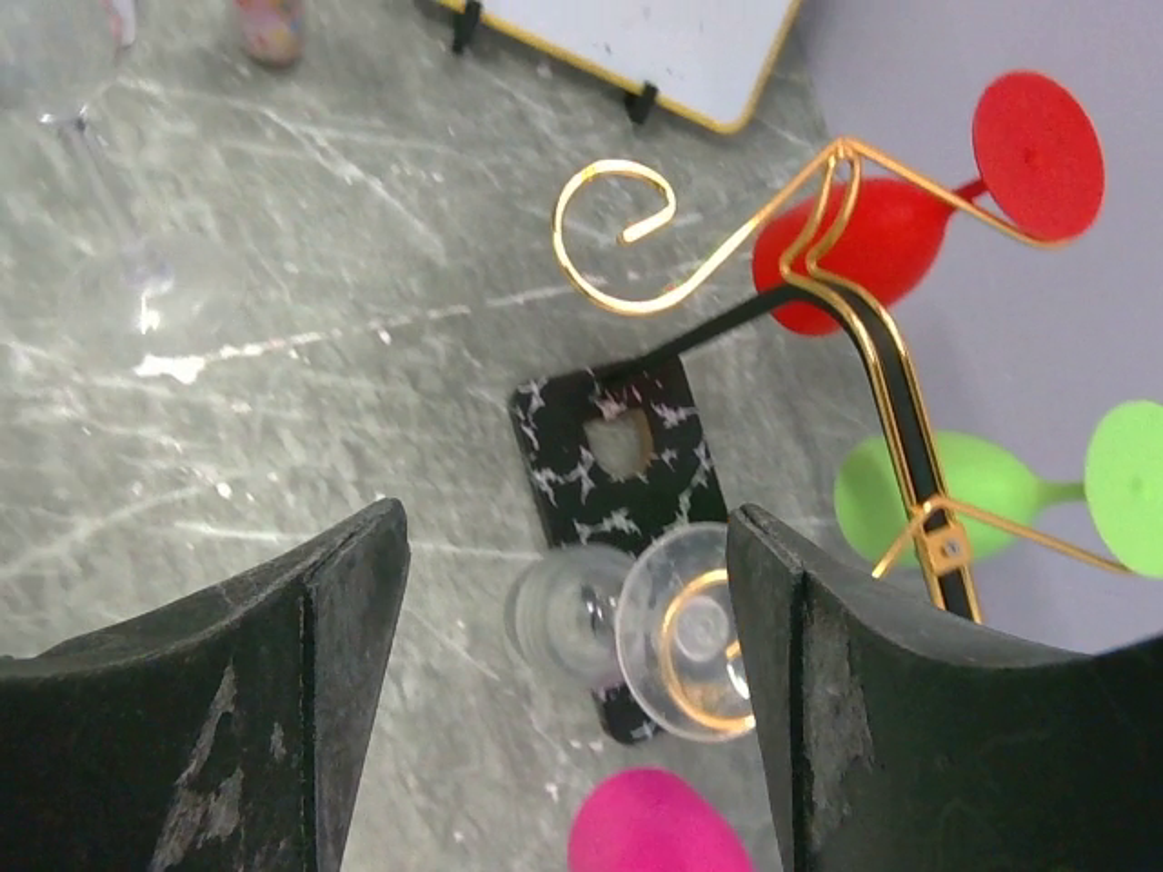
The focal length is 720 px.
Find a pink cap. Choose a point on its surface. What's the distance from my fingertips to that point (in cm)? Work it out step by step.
Where the fingertips would meet: pixel (580, 511), depth ~ 14.9 cm
Pink cap: pixel (644, 822), depth ~ 33.6 cm
Ahead = object depth - fingertip depth = 33.6 - 14.9 = 18.7 cm
Right of the fingertips ~ 2.6 cm
Down from the fingertips ~ 16.9 cm
Distance = sqrt(ahead**2 + right**2 + down**2) = sqrt(18.7**2 + 2.6**2 + 16.9**2) = 25.3 cm
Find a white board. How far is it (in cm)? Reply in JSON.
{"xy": [709, 53], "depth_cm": 56.9}
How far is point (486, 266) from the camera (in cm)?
52.6
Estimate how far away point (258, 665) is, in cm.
8.5
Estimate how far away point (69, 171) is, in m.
0.44
